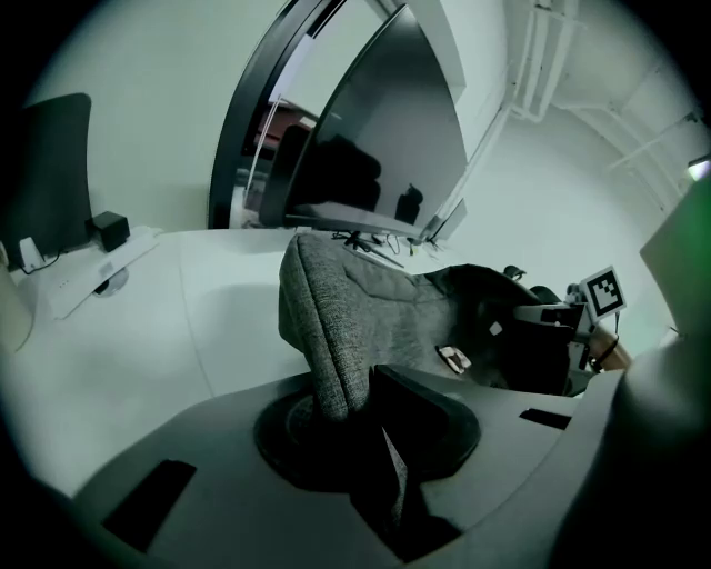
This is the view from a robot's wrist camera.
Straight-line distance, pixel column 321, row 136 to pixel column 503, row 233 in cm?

232.3

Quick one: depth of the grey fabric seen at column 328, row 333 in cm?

8.3

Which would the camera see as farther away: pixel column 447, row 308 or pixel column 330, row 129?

pixel column 447, row 308

